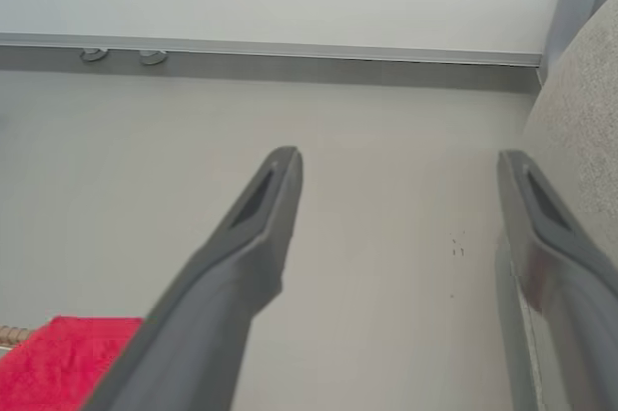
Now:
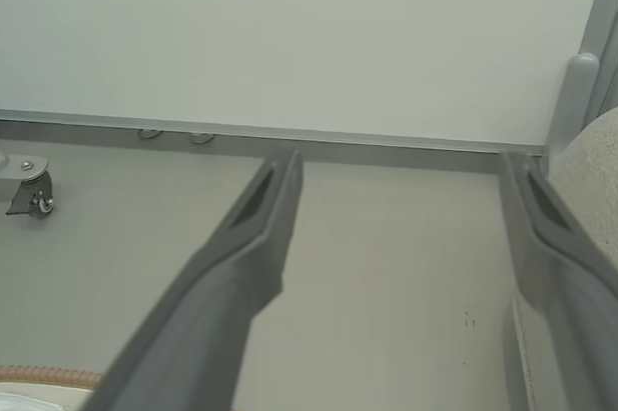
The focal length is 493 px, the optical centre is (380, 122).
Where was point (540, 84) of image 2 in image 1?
out of view
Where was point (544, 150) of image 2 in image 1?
[541, 59]
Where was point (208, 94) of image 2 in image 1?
[151, 3]
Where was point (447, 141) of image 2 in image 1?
[431, 52]
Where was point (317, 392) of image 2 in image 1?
[283, 333]
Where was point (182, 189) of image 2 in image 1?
[131, 115]
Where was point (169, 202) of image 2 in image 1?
[116, 130]
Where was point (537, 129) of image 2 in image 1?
[534, 35]
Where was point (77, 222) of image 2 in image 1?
[10, 155]
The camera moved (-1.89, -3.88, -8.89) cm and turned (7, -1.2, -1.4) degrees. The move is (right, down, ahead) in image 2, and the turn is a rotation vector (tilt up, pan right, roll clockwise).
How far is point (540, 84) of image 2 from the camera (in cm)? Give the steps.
Same point in image 1: out of view, so can't triangulate
Estimated depth ≈ 66.5 cm
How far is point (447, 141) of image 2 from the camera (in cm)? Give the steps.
Same point in image 1: (431, 52)
Lens distortion: small
Corrected for the turn = (431, 52) rotated by (-7, 1.2, 1.4) degrees = (442, 114)
Shift in y = 114 - 141 = -27 px
Pixels from centre = 114 - 122 = -8 px
Depth = (focal length · move down - pixels from centre · move ahead) / shift = (493 · (-3.88) - (-8) · (-8.89)) / (-27) = (-1912.84 - 71.12) / (-27) = -1983.96 / (-27) = 73.5 cm
